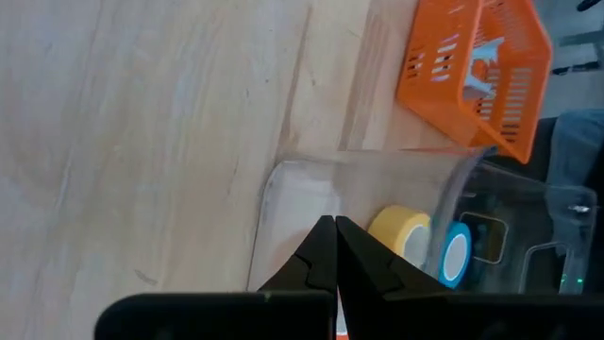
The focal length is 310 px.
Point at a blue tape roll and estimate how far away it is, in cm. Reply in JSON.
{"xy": [456, 255], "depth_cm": 27.0}
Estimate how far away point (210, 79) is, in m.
0.146
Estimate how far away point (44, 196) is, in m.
0.113
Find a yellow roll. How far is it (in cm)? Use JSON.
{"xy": [399, 228], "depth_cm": 21.6}
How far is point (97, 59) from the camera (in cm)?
11.8
